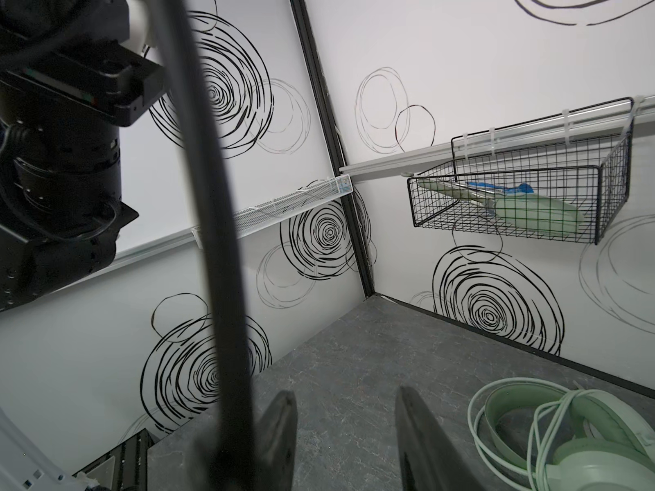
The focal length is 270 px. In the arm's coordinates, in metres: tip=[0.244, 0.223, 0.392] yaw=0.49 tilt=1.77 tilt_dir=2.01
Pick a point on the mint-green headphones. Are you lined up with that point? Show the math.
Mint-green headphones: pixel (577, 446)
Where the gripper would land if lowered straight down: below the picture
Gap right in the picture ≈ 0.213 m
Gap up in the picture ≈ 0.172 m
Picture right, in the arm's axes = (cos(yaw), sin(yaw)) = (cos(0.49), sin(0.49)) = (0.882, 0.471)
Picture up, in the arm's axes = (-sin(yaw), cos(yaw)) = (-0.471, 0.882)
Move = gap right × picture right + gap up × picture up = 0.213 × (0.882, 0.471) + 0.172 × (-0.471, 0.882) = (0.107, 0.252) m
New position = tip + move = (0.244, 0.223) + (0.107, 0.252) = (0.351, 0.475) m
Length of the move = √(0.107² + 0.252²) = 0.274 m
Lined up (within 0.02 m)? 0.274 ≥ 0.02, so no
